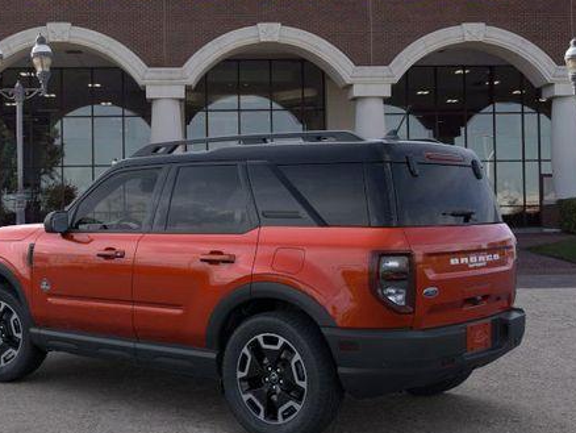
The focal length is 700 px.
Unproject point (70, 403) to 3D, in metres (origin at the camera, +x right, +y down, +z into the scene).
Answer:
(-1.73, 1.48, 5.54)

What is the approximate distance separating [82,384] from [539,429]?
3.73 m

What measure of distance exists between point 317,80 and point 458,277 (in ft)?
78.9

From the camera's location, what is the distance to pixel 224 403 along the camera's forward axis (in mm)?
5593

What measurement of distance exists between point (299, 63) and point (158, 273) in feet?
77.0

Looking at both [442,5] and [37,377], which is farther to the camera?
[442,5]

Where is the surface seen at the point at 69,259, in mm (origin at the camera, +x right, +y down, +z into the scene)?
(-1779, 353, 5638)

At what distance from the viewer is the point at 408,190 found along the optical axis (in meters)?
4.49

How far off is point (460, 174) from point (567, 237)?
19.2 metres

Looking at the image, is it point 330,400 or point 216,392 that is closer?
point 330,400

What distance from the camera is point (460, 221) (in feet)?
15.7

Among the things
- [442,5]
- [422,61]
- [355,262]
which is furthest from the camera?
[422,61]

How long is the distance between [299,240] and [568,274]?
12.4 metres

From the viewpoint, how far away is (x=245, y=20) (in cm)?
2260

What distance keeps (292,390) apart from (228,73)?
79.8 feet

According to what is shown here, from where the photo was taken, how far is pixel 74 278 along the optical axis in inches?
221

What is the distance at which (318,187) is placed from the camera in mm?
4640

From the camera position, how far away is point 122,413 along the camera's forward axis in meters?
5.29

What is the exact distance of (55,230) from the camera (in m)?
5.75

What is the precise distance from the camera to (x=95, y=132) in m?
27.9

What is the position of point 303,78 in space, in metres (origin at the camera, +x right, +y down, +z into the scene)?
(0.60, -5.49, 27.82)

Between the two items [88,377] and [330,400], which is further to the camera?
[88,377]

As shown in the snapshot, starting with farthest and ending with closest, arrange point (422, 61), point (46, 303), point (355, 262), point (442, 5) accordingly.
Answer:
1. point (422, 61)
2. point (442, 5)
3. point (46, 303)
4. point (355, 262)
